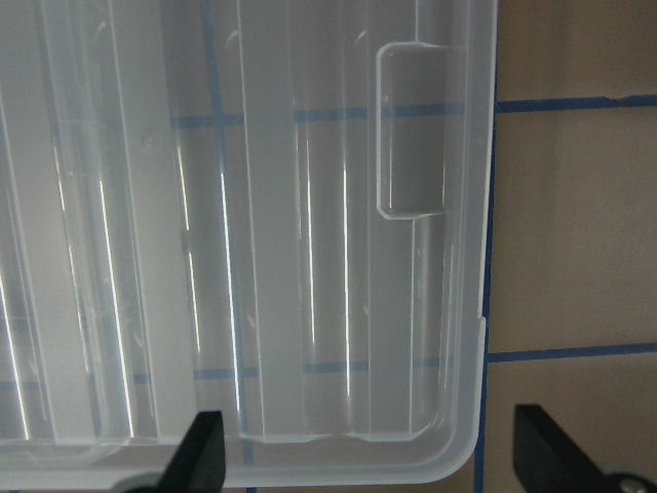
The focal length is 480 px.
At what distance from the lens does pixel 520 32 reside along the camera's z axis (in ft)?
1.33

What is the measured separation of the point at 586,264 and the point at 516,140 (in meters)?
0.14

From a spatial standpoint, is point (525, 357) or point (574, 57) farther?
point (525, 357)

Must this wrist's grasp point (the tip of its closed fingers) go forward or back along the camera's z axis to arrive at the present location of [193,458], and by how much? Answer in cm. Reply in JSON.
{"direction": "back", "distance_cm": 4.2}

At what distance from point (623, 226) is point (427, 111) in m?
0.22

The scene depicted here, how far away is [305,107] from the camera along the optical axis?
16.39 inches

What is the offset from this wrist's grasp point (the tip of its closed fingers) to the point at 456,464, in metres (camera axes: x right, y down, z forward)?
(0.066, 0.078, 0.136)

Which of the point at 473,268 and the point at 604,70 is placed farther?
the point at 604,70

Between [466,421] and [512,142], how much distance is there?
255 mm

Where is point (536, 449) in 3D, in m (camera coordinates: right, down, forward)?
(0.055, 0.055, 0.129)

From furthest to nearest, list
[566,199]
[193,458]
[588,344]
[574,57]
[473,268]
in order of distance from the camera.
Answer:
[588,344], [566,199], [574,57], [473,268], [193,458]

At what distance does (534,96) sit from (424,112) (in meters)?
0.10

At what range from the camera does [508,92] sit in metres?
0.42

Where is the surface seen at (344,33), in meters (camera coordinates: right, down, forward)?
(0.012, -0.180, 0.404)

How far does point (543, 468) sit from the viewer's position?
0.12 meters

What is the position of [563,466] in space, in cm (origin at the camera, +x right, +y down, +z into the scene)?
(5.6, 5.3, 11.4)

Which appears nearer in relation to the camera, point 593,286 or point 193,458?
point 193,458

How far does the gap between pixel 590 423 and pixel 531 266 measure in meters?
0.19

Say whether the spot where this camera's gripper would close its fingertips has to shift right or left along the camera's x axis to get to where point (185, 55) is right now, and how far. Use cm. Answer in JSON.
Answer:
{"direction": "left", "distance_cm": 13.4}

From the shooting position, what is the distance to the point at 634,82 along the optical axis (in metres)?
0.42

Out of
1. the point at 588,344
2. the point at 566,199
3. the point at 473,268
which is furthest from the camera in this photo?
the point at 588,344

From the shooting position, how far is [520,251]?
1.480 ft

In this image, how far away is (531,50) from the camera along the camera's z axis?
41.1 centimetres

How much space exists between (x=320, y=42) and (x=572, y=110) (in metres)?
0.23

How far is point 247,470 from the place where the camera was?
31.3 centimetres

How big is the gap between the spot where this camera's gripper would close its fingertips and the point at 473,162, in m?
0.16

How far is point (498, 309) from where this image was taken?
464mm
